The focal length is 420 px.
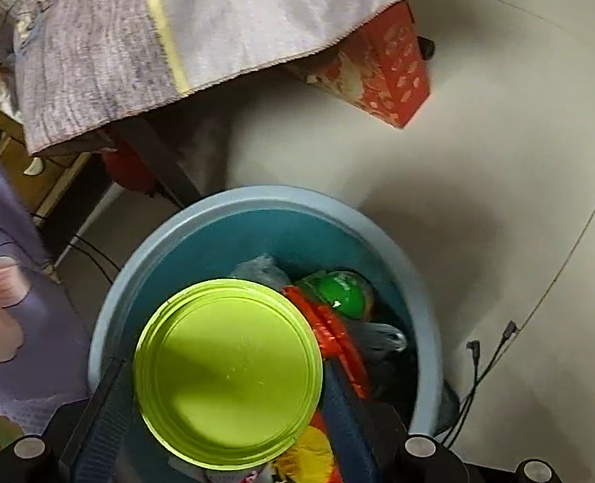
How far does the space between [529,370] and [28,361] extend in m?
0.619

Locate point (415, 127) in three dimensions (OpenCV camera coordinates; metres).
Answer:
(0.223, -0.209, 0.736)

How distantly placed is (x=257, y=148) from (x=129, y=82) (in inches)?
18.92

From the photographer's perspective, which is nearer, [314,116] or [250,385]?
[250,385]

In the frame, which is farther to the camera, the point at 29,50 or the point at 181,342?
the point at 29,50

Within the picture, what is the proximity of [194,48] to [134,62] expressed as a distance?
63 millimetres

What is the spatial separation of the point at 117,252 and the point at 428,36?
83.9cm

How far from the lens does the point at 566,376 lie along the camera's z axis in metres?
0.505

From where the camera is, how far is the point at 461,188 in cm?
66.8

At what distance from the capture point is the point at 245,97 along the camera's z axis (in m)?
0.917

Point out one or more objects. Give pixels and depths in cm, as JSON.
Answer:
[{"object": "red box", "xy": [382, 69], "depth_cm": 60.2}, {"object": "lime-green round lid", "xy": [228, 372], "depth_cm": 12.2}, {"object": "green ball", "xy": [341, 294], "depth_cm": 31.6}]

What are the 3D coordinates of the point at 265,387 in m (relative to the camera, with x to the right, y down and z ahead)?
(-0.009, 0.043, 0.120)

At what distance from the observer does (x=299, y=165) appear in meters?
0.804

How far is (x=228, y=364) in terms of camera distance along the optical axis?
12.2cm

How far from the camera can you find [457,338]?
594mm

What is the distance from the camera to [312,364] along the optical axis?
11.6cm

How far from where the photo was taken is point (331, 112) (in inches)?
32.12

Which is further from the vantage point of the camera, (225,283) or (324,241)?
(324,241)
